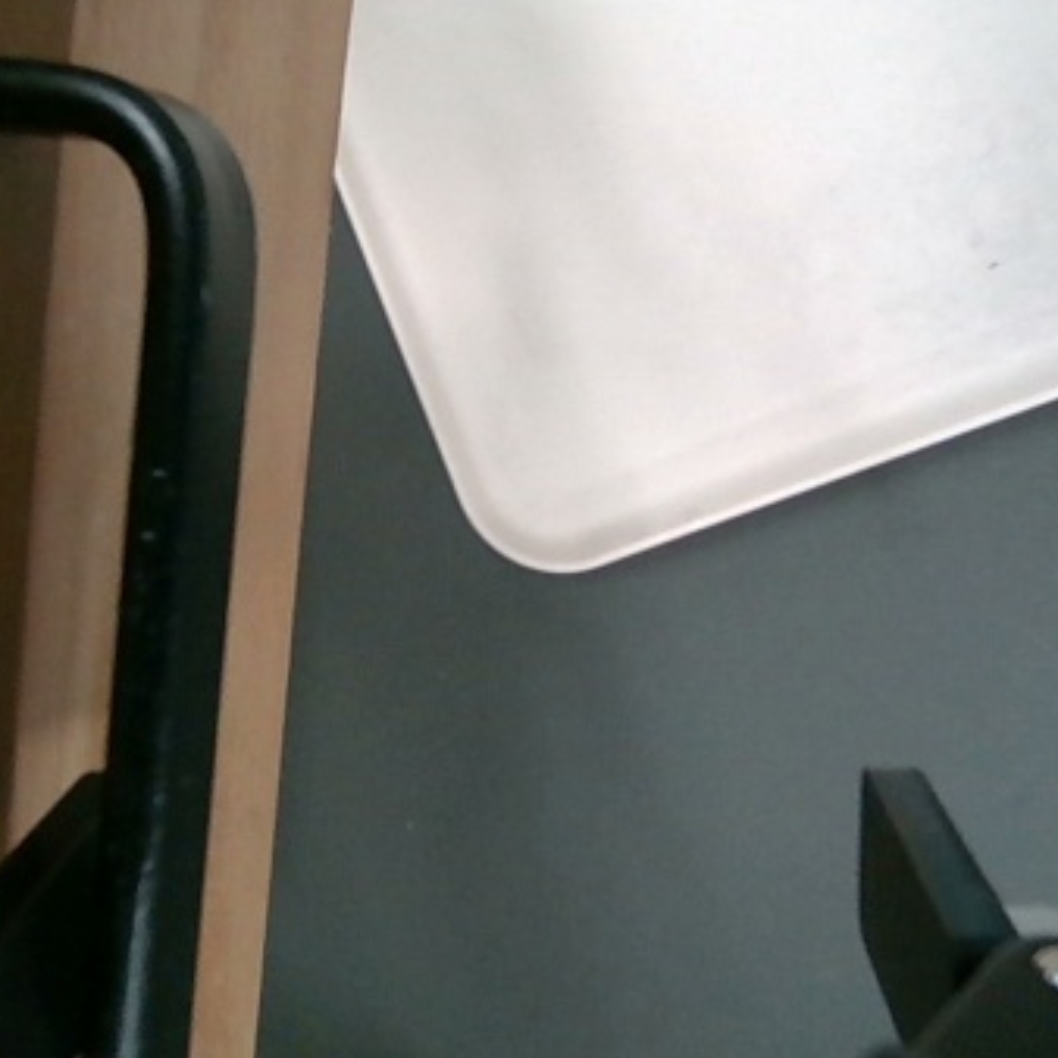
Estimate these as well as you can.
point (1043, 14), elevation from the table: 0.0 centimeters
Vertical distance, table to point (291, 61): 19.1 centimeters
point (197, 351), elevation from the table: 27.4 centimeters
